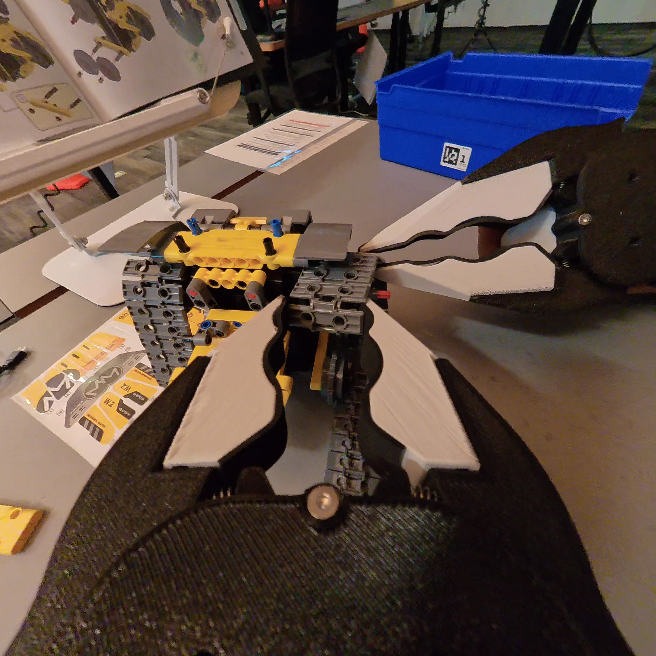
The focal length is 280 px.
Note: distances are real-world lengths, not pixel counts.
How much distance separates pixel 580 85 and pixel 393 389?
0.590m

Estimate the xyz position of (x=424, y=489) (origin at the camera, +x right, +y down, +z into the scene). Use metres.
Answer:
(0.023, 0.038, 0.064)

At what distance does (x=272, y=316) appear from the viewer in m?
0.115

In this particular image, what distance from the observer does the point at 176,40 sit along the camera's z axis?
253 millimetres

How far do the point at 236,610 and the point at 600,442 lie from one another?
245 mm

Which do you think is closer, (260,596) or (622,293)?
(260,596)

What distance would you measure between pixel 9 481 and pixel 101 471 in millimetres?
240

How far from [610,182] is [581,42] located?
5498mm

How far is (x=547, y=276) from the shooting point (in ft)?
0.476

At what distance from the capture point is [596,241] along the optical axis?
0.136 m

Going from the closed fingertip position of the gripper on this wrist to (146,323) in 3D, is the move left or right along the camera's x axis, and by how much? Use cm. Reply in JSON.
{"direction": "left", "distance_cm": 10.9}

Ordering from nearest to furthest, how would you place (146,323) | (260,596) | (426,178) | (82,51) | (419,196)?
(260,596)
(146,323)
(82,51)
(419,196)
(426,178)

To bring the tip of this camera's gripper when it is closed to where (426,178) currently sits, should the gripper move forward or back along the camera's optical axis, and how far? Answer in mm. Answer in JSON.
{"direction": "forward", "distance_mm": 270}

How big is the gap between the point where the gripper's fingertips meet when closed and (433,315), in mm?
147

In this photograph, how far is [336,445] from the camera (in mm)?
194

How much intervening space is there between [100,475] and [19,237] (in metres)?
2.783

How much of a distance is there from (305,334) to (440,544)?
0.428 feet

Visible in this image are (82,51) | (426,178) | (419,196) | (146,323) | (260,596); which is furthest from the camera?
(426,178)

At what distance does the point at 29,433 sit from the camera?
220mm

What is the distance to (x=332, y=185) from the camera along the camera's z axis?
0.434 meters

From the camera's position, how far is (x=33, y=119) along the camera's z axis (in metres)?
0.204

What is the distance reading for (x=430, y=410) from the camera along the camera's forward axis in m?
0.075

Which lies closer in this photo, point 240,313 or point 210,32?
point 240,313

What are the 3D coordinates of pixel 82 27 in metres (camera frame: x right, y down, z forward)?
(-0.188, -0.230, 0.210)

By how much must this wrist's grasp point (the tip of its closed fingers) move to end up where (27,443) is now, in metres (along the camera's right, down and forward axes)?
(-0.235, 0.105, 0.062)

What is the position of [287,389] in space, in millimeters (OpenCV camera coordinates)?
(-22, 33, 149)

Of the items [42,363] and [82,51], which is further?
[42,363]
